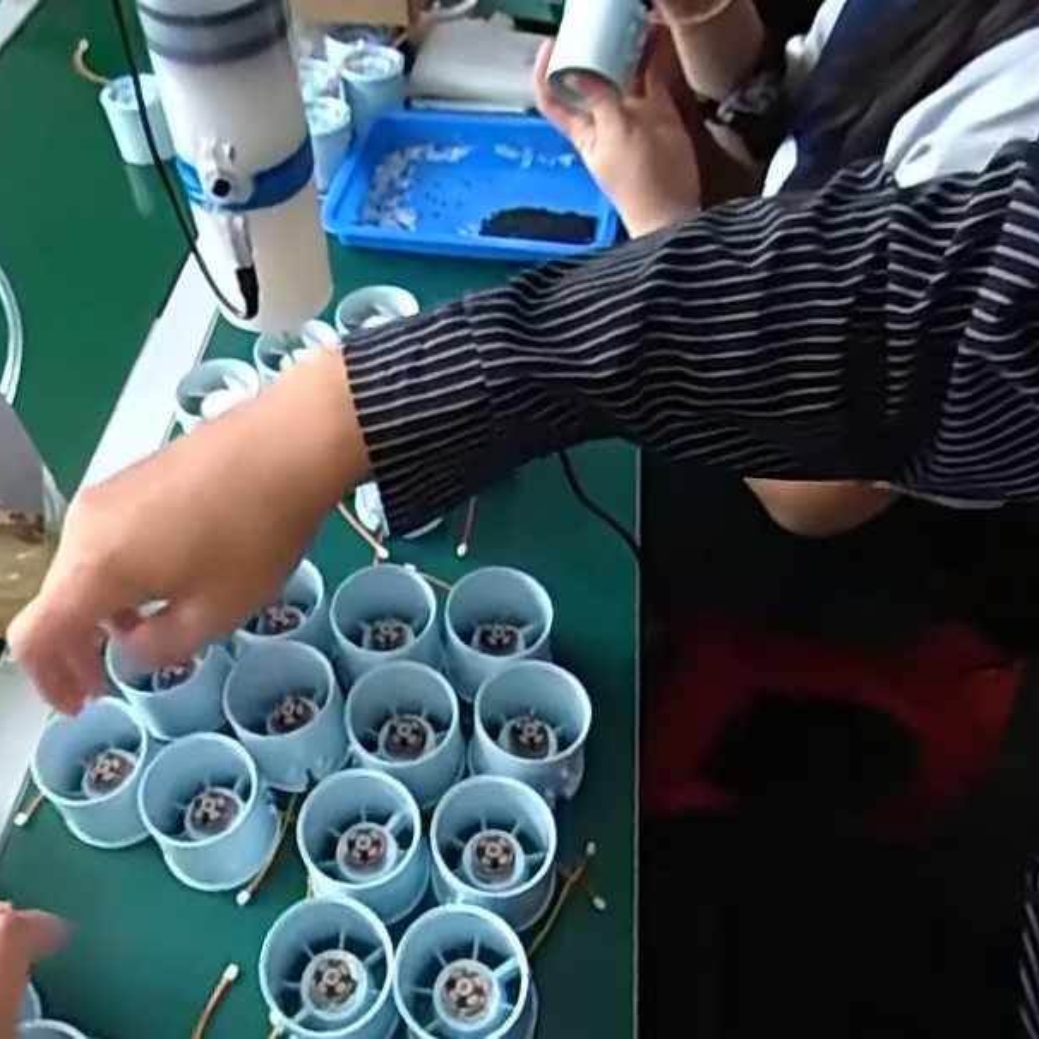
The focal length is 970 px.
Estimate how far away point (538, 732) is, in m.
0.43
